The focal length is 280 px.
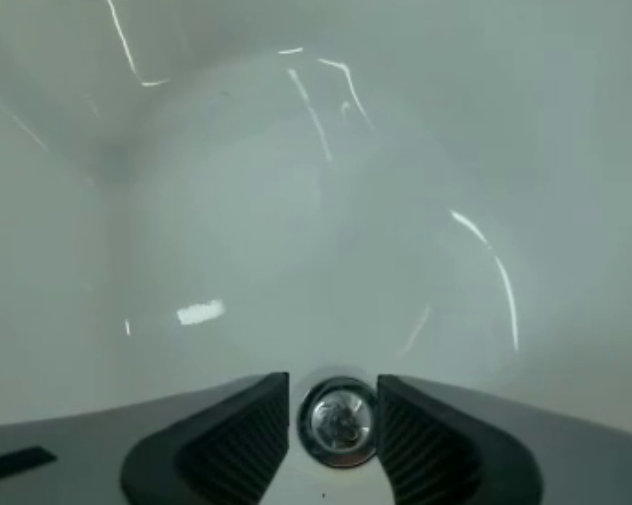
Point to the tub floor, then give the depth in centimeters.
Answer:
(303, 177), 37.2 centimeters

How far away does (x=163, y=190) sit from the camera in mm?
388

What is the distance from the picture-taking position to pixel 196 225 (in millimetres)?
375

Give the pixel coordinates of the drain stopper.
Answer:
[341, 422]

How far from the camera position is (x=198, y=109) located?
16.49 inches

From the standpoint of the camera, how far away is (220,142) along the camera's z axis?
39.7 centimetres

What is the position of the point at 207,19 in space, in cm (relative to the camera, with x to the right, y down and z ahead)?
(-21.9, -44.5, 42.3)

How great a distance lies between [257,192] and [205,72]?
0.287 metres

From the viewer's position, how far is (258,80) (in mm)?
426

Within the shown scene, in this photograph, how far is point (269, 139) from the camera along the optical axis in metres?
0.390

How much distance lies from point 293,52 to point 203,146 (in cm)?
22.8

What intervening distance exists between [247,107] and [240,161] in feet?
0.336

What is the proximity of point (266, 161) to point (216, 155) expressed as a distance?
0.080 metres

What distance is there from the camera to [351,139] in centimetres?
37.4

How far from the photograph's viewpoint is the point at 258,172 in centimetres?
38.1

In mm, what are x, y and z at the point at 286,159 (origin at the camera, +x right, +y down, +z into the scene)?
(-43, -131, 380)
